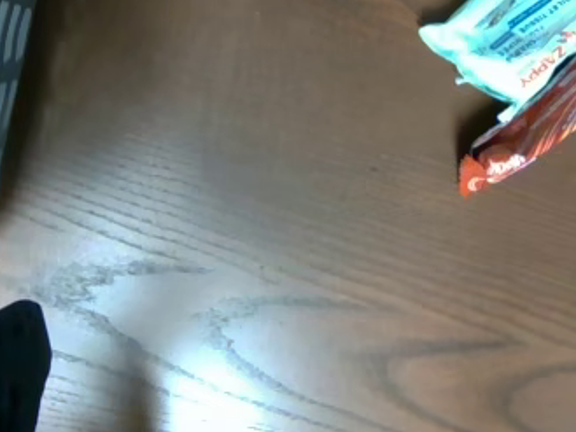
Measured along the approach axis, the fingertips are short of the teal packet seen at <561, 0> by 26.9 cm.
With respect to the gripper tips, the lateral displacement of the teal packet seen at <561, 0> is 14.8 cm to the right.
